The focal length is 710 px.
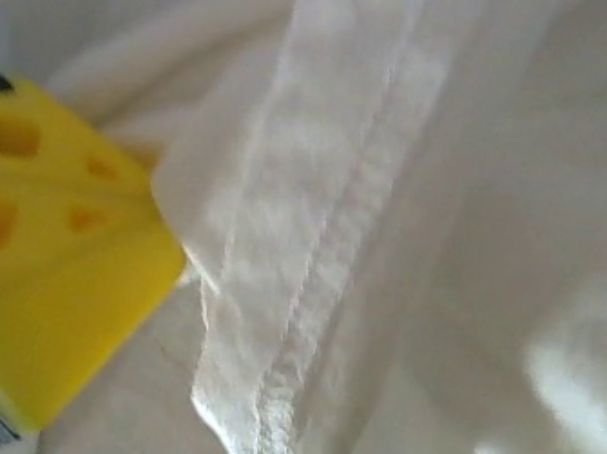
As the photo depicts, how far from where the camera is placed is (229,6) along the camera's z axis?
0.428ft

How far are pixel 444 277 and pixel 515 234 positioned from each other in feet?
0.046

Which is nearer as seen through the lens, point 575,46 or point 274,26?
point 575,46

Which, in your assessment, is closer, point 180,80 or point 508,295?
point 508,295

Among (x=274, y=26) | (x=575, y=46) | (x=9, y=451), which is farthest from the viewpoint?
(x=9, y=451)

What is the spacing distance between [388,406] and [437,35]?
0.062m

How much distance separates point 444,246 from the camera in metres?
0.117

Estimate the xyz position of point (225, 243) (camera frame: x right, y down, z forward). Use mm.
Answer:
(-12, 3, 115)

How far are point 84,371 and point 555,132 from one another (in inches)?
3.15

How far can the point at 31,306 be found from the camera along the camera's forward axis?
9.6 cm

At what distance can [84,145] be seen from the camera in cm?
11.5

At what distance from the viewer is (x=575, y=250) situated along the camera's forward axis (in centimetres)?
10.7

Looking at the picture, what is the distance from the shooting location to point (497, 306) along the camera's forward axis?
0.376 feet

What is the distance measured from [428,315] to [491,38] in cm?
4.6

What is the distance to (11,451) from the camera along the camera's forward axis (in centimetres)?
19.1

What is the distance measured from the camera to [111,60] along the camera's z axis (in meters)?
0.146

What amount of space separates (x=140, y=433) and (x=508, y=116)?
11.1cm

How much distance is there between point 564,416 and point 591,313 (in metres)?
0.018

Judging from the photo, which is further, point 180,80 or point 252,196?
point 180,80

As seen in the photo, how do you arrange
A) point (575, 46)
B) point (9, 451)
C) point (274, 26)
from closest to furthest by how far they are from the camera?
point (575, 46) → point (274, 26) → point (9, 451)

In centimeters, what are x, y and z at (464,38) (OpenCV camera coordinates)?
(2.3, -2.7, 10.2)

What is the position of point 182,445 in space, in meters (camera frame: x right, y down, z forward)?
(-0.027, 0.050, 0.159)

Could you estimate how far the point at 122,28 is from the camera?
14.5cm
